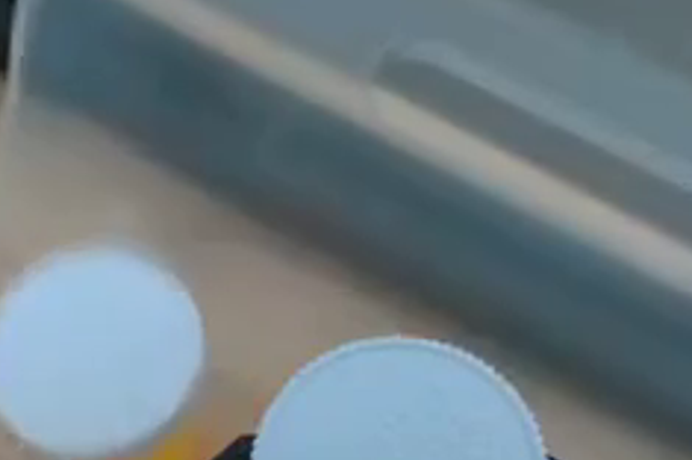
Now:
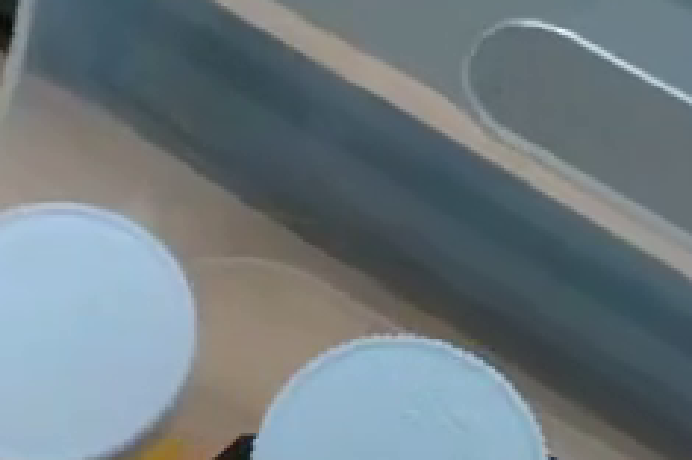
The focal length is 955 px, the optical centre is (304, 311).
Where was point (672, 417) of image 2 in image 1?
[583, 359]
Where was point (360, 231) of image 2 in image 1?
[311, 216]
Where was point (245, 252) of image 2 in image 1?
[218, 239]
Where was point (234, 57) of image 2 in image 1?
[191, 78]
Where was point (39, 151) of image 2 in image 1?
[40, 164]
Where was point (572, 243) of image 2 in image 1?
[481, 216]
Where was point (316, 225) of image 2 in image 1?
[275, 213]
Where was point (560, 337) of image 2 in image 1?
[483, 296]
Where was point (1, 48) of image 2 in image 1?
out of view
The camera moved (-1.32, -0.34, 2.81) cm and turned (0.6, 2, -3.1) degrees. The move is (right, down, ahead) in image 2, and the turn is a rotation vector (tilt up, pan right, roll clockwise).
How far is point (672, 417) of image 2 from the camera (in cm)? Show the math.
Same point in image 1: (583, 359)
Lens distortion: small
Corrected for the turn = (583, 359) rotated by (-0.6, -2, 3.1) degrees = (544, 383)
Parallax in x = 544 − 672 = -128 px
Pixels from centre = 544 − 304 = 240 px
Depth = (focal length × move right − pixels from centre × move ahead) ÷ parallax = (955 × (-1.32) − 240 × 2.81) ÷ (-128) = (-1260.6 − 674.4) ÷ (-128) = -1935 ÷ (-128) = 15.1 cm
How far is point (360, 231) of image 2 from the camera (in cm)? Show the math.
Same point in image 1: (311, 216)
Lens distortion: small
Corrected for the turn = (311, 216) rotated by (-0.6, -2, 3.1) degrees = (283, 226)
Parallax in x = 283 − 360 = -77 px
Pixels from centre = 283 − 304 = -21 px
Depth = (focal length × move right − pixels from centre × move ahead) ÷ parallax = (955 × (-1.32) − (-21) × 2.81) ÷ (-77) = (-1260.6 − (-59.01)) ÷ (-77) = -1201.59 ÷ (-77) = 15.6 cm
